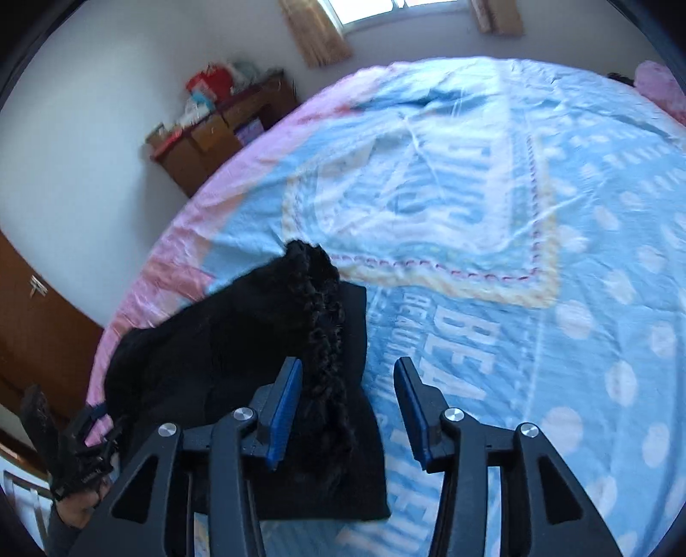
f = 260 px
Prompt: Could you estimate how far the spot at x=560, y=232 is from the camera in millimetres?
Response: about 153 mm

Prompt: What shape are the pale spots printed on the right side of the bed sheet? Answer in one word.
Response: Round

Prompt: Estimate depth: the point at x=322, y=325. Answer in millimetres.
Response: about 155 mm

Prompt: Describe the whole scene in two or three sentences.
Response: A black piece of fabric with a ruffled strip lies on a bed covered by a light blue sheet with lettering and white dots. Gripper jaws reach in from the bottom of the view, and a hand with another black device shows at the lower left. Behind the bed are a wooden desk with things piled on it, a window with curtains and a brown door.

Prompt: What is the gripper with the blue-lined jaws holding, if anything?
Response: Nothing; its jaws are open

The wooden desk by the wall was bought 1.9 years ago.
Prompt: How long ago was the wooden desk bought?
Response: 1.9 years ago

